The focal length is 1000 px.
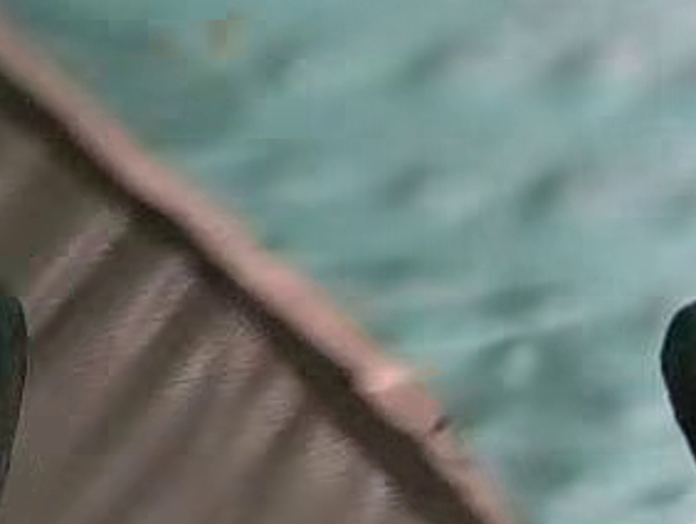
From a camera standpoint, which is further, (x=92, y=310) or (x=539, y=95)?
(x=92, y=310)

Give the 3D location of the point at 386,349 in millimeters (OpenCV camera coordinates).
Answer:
(7, 16, 184)

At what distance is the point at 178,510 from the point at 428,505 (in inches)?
2.21

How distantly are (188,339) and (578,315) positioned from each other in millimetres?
75

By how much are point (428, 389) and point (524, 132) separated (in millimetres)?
60

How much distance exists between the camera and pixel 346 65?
0.472 ft

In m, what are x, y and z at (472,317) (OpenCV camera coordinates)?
(0.021, 0.010, 0.174)

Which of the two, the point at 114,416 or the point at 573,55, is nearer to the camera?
the point at 573,55

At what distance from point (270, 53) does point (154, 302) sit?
0.068m

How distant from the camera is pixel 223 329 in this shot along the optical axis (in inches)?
7.84

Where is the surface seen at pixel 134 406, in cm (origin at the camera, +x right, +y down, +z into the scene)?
(-4.3, 2.9, 19.6)

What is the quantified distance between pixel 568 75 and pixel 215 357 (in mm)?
91

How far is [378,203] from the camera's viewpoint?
0.160m

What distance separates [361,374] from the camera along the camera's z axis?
194 mm

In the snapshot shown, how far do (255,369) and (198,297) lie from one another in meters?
0.020

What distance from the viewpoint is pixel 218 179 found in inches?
6.53

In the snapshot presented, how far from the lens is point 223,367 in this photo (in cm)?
20.1

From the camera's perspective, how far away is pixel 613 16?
5.75 inches

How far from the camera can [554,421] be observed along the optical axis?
186mm

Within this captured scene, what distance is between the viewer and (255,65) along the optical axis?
0.477 ft
